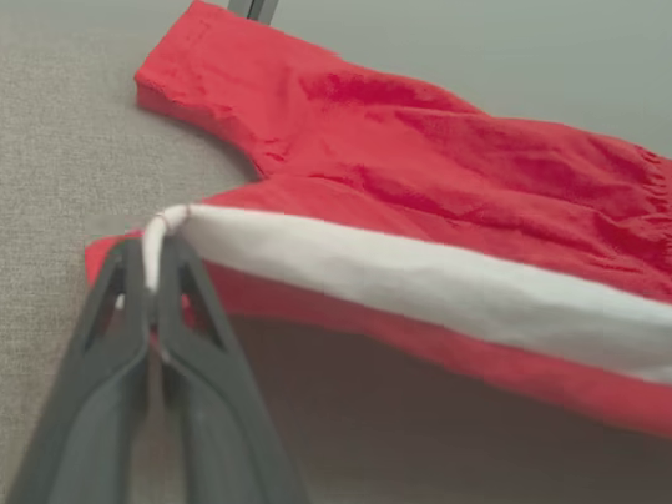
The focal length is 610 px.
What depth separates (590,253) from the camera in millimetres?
331

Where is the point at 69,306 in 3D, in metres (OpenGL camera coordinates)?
(-0.094, -0.021, -0.207)

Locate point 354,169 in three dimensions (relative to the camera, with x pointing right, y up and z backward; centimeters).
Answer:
(0.8, 4.0, -30.4)

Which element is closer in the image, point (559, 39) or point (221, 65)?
point (221, 65)

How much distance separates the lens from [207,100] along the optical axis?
312 millimetres

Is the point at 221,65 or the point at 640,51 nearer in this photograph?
the point at 221,65

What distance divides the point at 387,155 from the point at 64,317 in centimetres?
19.4

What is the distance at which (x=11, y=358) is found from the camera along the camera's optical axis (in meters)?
0.18

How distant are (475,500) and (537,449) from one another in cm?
4.0

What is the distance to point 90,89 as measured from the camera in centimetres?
31.9

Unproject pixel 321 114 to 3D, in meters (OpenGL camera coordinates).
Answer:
(-0.008, 0.075, -0.339)

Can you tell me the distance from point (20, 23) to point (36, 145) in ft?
0.54

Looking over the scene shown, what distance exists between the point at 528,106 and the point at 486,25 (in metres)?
0.40

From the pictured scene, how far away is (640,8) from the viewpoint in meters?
0.97

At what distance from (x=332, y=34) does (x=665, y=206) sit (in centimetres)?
55.4

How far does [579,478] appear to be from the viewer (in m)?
0.26

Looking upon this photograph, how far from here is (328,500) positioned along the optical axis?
0.665 feet

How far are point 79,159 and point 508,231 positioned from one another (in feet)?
0.67

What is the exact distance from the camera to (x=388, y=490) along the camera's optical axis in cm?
21.8

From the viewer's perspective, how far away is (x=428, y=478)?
228mm
